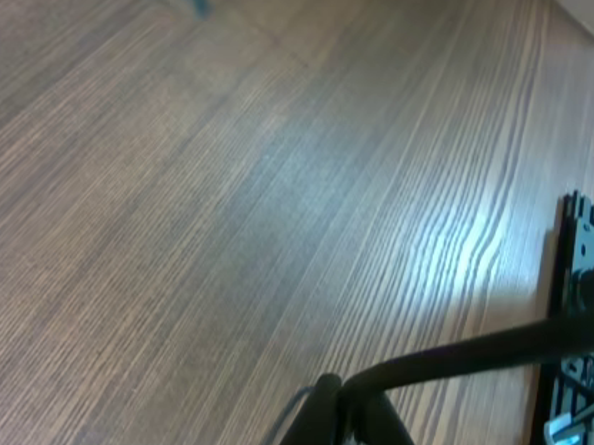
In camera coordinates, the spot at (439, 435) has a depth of 37.4 centimetres.
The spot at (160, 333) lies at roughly 32.8 centimetres from the camera.
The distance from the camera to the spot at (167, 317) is 33.4 centimetres.
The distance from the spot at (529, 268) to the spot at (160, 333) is 38.4 centimetres.
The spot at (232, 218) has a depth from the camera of 37.7 centimetres.
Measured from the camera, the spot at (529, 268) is 48.5 centimetres away.
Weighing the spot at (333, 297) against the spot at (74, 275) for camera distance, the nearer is the spot at (74, 275).
